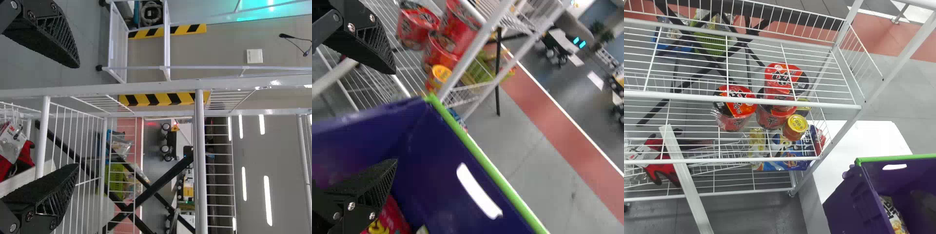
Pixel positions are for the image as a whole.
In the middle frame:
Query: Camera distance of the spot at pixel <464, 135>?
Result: roughly 33.4 centimeters
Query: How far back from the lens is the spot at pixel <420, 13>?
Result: roughly 64.4 centimeters
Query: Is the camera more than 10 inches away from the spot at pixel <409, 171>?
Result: yes
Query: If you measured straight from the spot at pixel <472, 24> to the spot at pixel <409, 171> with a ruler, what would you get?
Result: roughly 40.5 centimeters
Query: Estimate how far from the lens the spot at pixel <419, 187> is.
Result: roughly 42.0 centimeters
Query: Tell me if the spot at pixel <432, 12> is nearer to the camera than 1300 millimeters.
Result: yes
